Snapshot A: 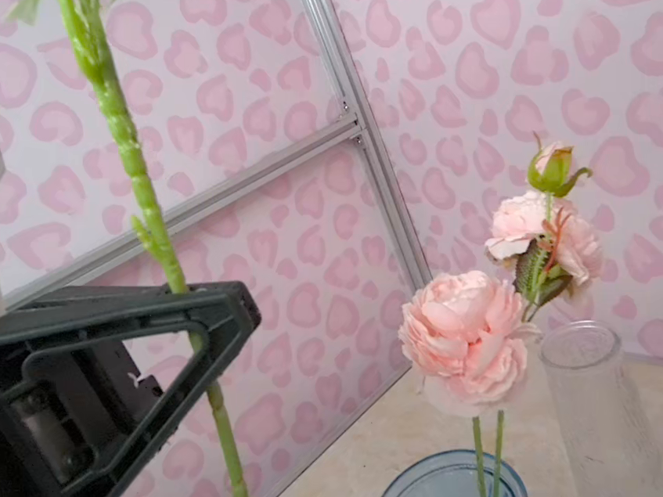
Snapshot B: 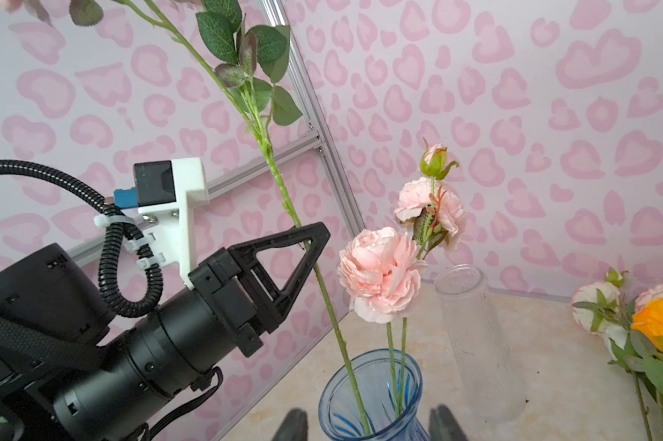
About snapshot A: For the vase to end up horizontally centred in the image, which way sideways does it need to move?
left
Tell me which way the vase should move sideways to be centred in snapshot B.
left
